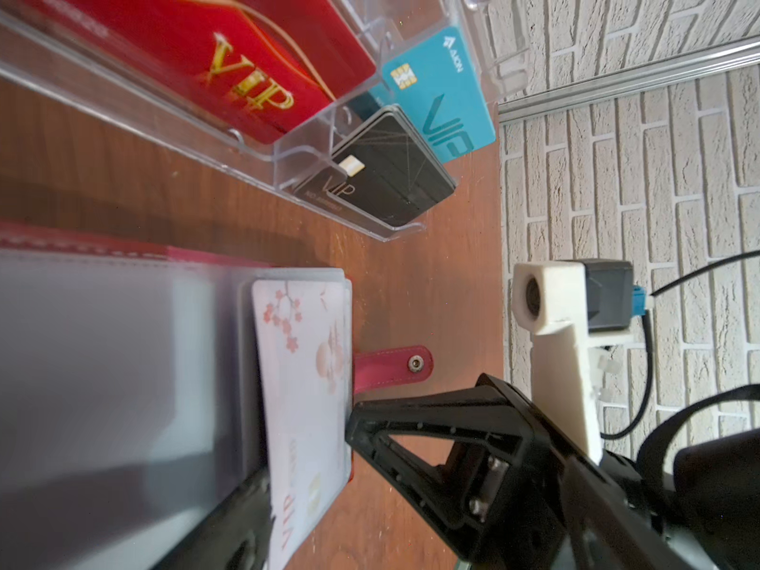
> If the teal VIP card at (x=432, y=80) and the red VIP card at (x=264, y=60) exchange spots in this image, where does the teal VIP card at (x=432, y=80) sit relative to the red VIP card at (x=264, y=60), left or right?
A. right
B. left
B. left
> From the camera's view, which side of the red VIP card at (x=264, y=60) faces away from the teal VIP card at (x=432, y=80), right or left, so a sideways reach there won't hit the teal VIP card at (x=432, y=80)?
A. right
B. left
B. left
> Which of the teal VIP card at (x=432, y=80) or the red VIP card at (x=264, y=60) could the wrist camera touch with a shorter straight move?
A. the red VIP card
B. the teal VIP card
A. the red VIP card
